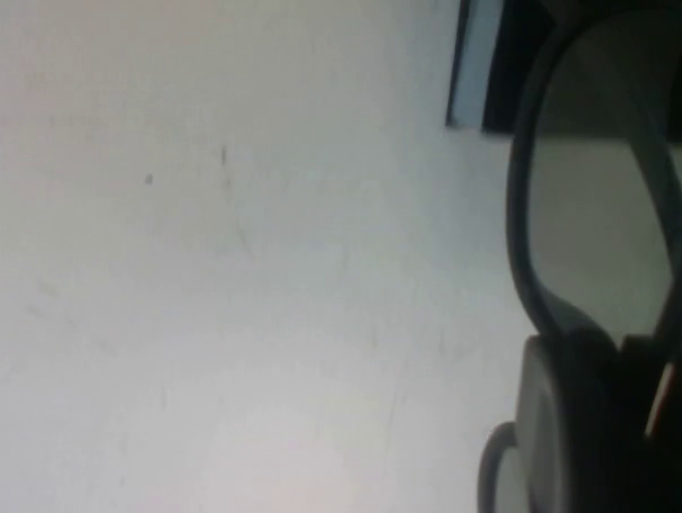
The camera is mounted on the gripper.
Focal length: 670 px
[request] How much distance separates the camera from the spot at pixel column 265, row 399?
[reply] That's 23 centimetres.
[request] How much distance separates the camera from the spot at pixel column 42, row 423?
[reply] That's 23 centimetres.
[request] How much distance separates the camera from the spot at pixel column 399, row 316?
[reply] That's 23 centimetres.
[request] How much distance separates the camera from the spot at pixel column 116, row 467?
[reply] That's 24 centimetres.
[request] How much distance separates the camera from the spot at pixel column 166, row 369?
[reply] That's 23 centimetres.
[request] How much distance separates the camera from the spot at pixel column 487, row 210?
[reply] That's 22 centimetres.
